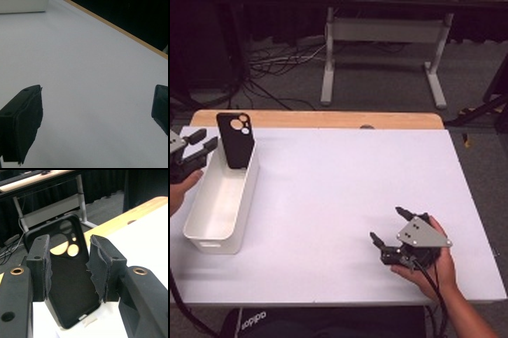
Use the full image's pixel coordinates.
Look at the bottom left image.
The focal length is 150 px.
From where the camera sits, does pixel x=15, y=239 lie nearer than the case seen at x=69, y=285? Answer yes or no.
No.

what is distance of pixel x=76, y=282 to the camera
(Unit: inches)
Roughly 8.9 inches.

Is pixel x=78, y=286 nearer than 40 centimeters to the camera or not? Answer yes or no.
Yes.

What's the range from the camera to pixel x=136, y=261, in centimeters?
Roughly 36.0 centimeters.

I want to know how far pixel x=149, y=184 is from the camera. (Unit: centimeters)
Roughly 141.1 centimeters.

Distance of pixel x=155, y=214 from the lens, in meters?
Roughly 0.532 meters.

